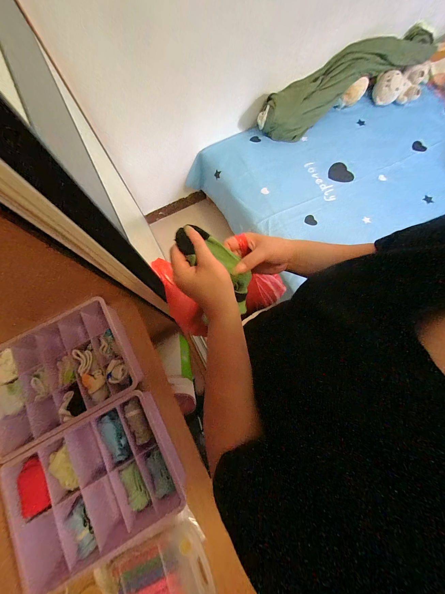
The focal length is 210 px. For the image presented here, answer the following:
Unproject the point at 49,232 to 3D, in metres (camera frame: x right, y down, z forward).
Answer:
(-0.227, -0.085, 0.272)

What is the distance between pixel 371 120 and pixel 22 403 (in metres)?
1.85

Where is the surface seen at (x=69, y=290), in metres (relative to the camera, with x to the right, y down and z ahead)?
(-0.373, -0.015, 0.503)

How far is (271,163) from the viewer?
109.6 centimetres

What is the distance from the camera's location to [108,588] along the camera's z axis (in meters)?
0.40

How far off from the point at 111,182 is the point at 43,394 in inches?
40.43

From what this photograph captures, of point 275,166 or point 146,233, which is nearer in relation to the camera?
point 275,166

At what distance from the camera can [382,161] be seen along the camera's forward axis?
1.09 metres

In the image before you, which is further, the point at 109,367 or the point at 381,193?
the point at 381,193

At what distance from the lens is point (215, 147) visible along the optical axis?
113.8cm

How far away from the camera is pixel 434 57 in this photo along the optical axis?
3.491 ft

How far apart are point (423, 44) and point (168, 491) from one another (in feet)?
6.73

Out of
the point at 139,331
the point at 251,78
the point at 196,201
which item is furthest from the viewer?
the point at 196,201

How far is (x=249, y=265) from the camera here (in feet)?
0.99

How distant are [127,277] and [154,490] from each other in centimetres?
44.1

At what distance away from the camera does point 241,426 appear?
24.1cm

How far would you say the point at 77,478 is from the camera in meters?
0.41

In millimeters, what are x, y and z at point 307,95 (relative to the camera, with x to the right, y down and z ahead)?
(429, -1018, 1046)

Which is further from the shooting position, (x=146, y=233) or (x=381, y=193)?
(x=146, y=233)

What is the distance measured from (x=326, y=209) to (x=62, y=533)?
4.578 ft

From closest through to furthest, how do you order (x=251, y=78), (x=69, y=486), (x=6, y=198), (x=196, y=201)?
(x=6, y=198) < (x=69, y=486) < (x=251, y=78) < (x=196, y=201)

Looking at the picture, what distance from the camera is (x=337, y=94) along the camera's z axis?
107.0 cm

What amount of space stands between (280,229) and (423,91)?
1.05m
